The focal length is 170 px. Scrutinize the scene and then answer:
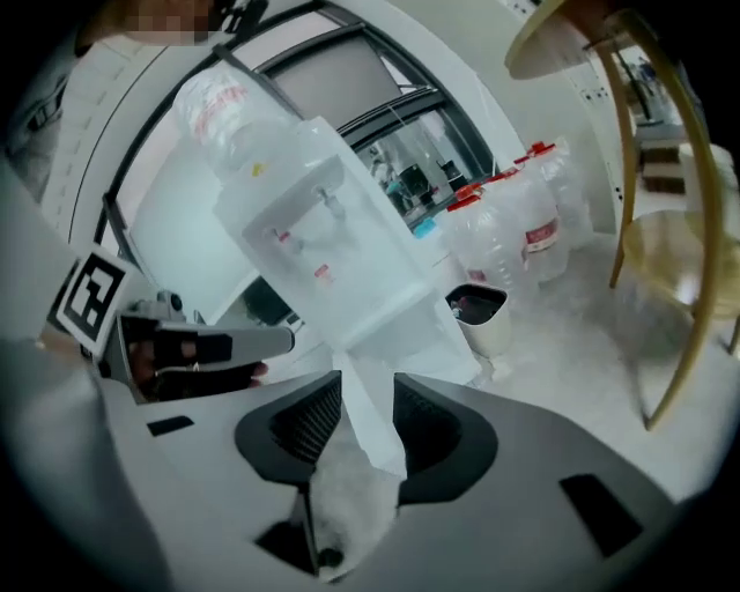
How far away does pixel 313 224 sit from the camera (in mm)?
339

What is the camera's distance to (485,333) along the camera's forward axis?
18.42 inches

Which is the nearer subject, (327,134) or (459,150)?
(327,134)

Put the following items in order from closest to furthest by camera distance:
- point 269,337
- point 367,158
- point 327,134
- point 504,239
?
point 269,337 < point 327,134 < point 504,239 < point 367,158

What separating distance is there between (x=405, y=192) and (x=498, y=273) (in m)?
0.903

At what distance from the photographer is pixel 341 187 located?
0.321 meters

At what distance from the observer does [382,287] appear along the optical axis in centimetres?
39.4

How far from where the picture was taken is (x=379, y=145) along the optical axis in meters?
0.950

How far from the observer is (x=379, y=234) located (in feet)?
1.169

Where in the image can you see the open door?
(368,422)

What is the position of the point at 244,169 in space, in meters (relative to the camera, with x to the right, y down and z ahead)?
(-0.240, -0.239, 0.255)

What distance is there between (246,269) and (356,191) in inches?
40.45

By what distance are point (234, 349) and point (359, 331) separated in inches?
11.82

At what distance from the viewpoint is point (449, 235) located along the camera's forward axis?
605mm

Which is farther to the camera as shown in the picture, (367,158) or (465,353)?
(367,158)

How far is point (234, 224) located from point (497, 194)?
30.51 inches

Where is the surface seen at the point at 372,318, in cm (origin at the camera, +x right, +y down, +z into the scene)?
(1.0, 5.9, 39.7)

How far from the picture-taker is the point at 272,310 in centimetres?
119.2
